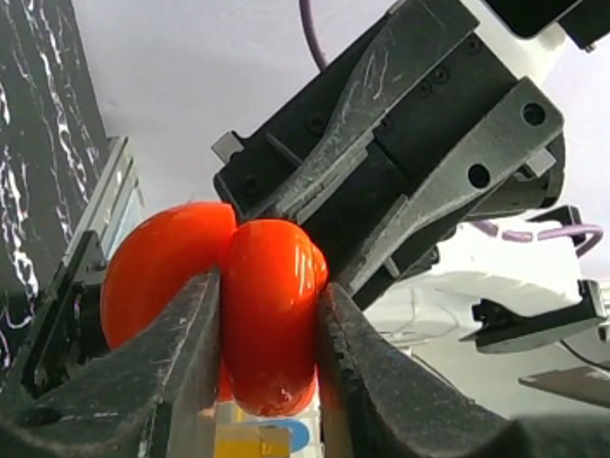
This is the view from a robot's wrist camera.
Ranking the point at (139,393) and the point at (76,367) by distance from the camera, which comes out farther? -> point at (76,367)
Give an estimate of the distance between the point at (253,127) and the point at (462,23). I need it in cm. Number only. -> 56.9
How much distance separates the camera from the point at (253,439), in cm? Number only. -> 95.6
